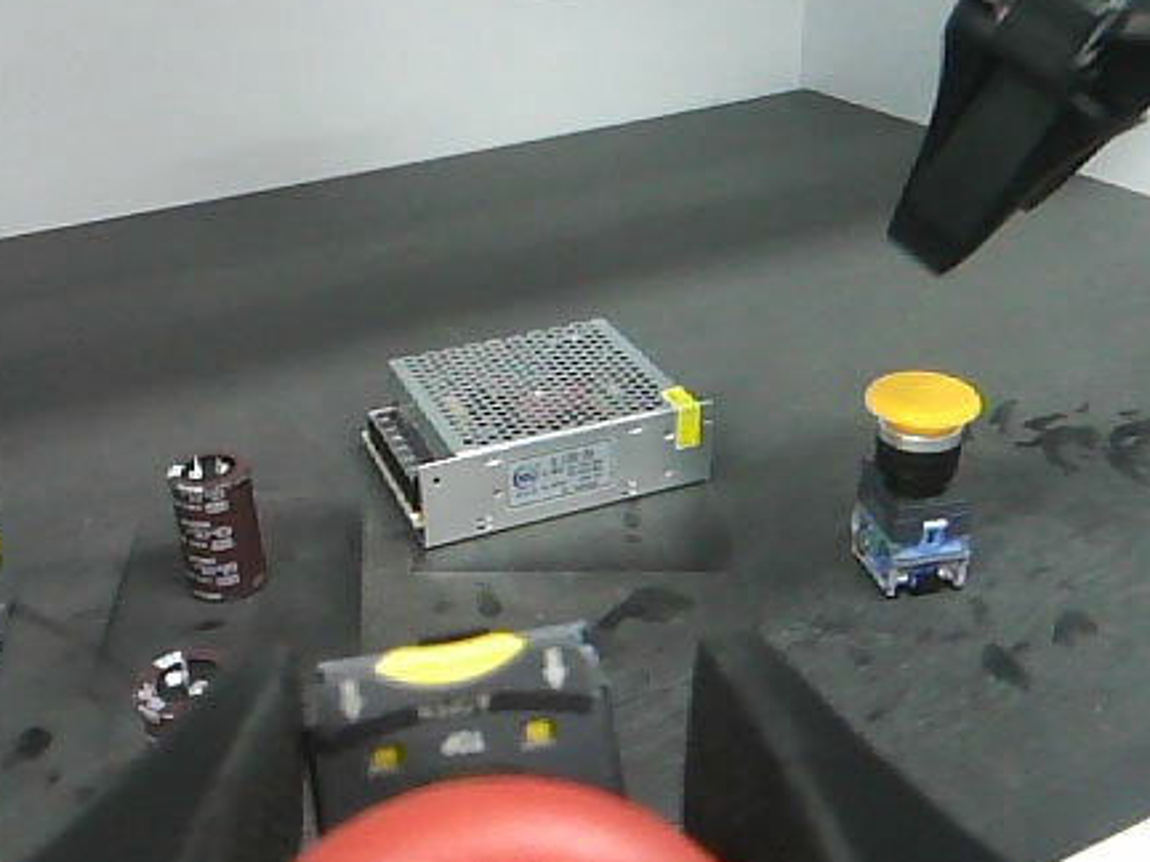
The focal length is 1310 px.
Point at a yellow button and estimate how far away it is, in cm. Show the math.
Pixel: (922, 403)
Opposite edges: (866, 403), (983, 403)
Span in pixels = 983 - 866 = 117 px
Real span: about 4.0 cm
Depth = focal length * real span / span in pixels = 1310 * 4.0 / 117 = 44.8 cm
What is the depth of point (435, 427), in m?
0.540
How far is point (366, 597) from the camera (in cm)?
50.5
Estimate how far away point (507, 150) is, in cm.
103.0
